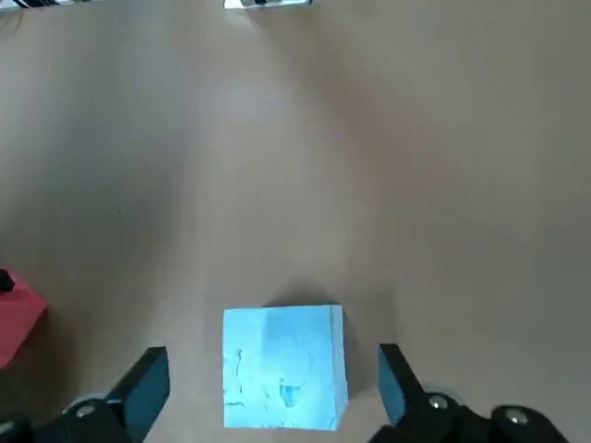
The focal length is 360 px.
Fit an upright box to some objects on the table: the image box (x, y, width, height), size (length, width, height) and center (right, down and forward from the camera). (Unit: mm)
light blue cube: [223, 305, 125, 126]; [58, 57, 62]; [-1, 79, 205] mm

